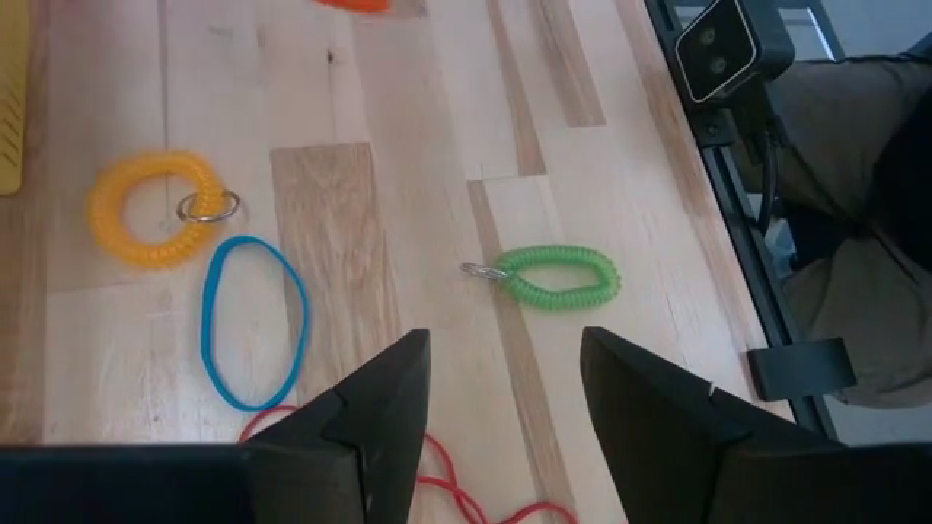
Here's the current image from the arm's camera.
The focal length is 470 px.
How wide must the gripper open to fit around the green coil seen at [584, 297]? roughly 3.2 cm
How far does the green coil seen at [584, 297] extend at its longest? roughly 5.6 cm
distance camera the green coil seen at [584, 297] roughly 22.1 cm
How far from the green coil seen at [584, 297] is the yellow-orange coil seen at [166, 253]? roughly 18.2 cm
